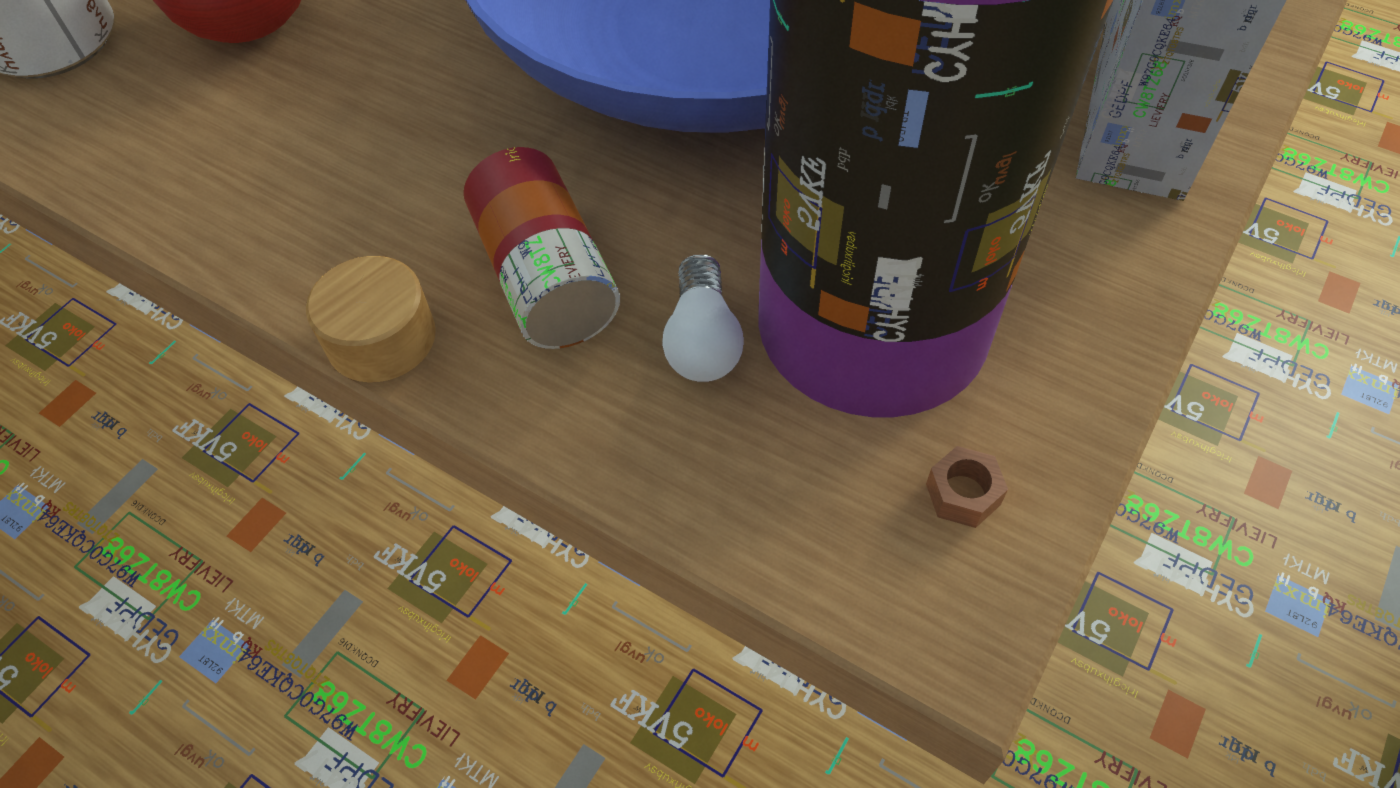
[request] What's the camera depth reading for the battery seen at (540, 248) (cm)? Number only.
[reply] 32.8
[request] What's the distance from my viewpoint to the nut seen at (974, 470) (cm)? Number only.
[reply] 31.4
[request] Depth to the spot at pixel (139, 571), please. Use cm. Number only.
[reply] 99.6
